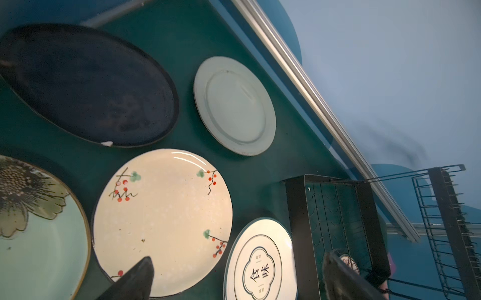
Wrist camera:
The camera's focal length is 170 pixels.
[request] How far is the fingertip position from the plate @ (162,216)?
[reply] 7.6 inches.
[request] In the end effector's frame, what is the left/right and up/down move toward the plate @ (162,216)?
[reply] Left 4.2 inches, then down 3.4 inches.
